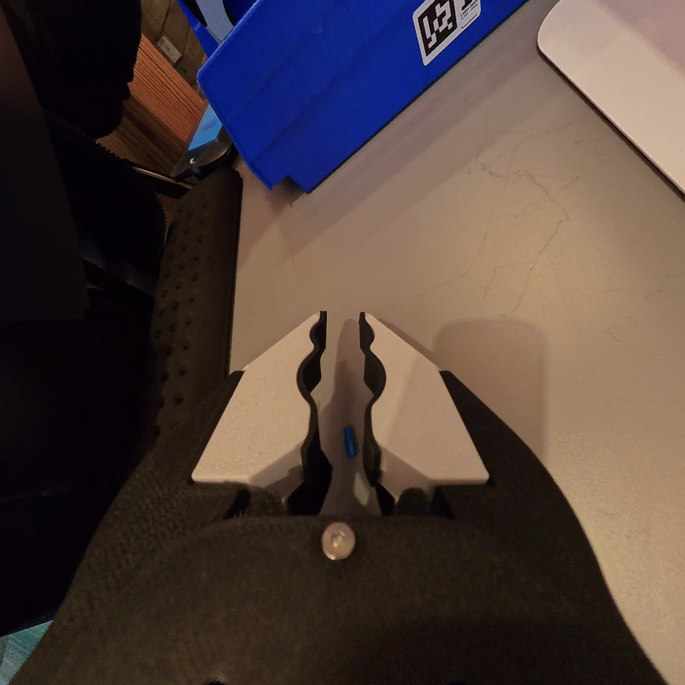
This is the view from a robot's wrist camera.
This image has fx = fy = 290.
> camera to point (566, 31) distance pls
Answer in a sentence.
From the lens, point (566, 31) is about 0.162 m away.
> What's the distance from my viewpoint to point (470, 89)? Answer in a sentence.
Point (470, 89) appears at a camera distance of 0.189 m.
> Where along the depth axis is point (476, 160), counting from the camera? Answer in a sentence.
The camera's distance to point (476, 160) comes out to 0.172 m.
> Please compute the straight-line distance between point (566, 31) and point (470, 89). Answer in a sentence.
Measured point to point, point (566, 31) and point (470, 89) are 0.051 m apart.
